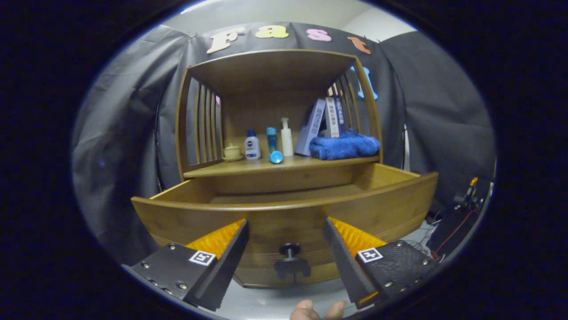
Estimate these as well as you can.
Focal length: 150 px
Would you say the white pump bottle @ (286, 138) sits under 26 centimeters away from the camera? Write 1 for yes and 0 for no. 0
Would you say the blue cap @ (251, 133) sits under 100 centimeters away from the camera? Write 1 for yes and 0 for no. 1
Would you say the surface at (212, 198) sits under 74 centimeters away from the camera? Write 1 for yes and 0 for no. 1
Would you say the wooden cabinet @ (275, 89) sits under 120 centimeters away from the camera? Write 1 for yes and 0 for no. 1
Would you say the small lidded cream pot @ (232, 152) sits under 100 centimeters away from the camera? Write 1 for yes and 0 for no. 1
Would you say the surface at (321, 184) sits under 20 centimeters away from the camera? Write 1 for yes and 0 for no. 0
